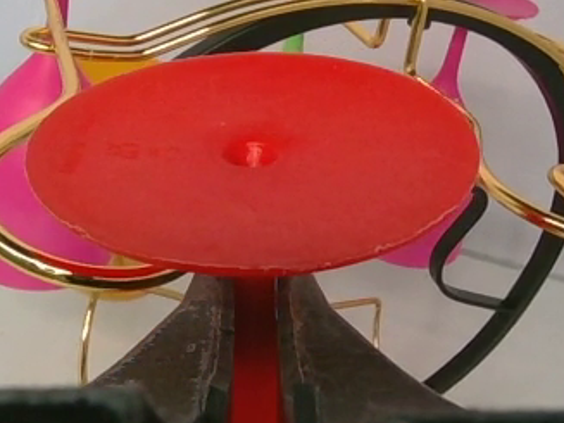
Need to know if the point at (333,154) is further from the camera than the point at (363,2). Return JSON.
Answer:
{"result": false}
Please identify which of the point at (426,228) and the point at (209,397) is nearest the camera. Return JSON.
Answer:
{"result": "point at (209,397)"}
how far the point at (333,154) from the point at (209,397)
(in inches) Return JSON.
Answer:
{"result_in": 2.1}
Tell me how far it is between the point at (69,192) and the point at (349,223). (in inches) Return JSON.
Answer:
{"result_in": 1.7}
